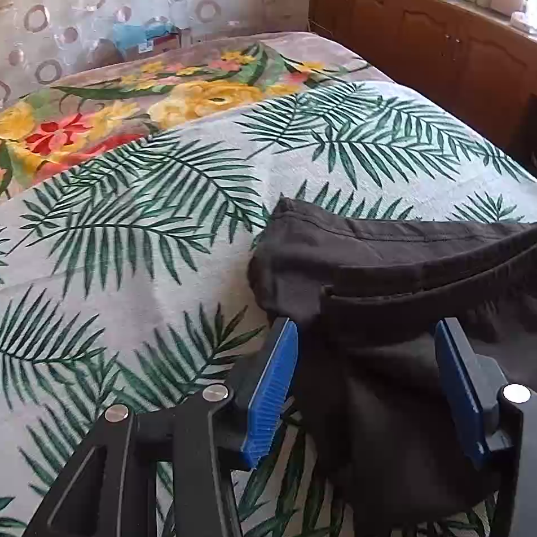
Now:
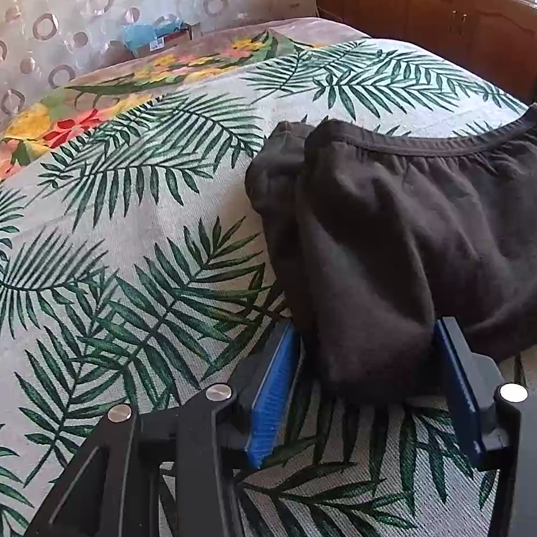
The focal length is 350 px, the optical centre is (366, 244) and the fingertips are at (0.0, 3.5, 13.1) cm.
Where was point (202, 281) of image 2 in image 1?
[209, 377]
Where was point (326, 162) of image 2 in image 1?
[333, 260]
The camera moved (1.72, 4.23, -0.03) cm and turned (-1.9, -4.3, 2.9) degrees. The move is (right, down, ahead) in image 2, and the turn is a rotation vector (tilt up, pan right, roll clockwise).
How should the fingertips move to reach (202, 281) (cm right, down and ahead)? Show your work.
In image 1: (209, 377)
Lens distortion: too large to triangulate
Estimated depth: about 14.7 cm
Right of the camera: about -7.5 cm
Down from the camera: about 1.7 cm
From the fingertips = (right, down, depth) - fingertips = (-7.5, 1.7, 14.7) - (0.0, 3.5, 13.1) = (-7.5, -1.8, 1.6) cm
Would closing now pinch that exact spot? no
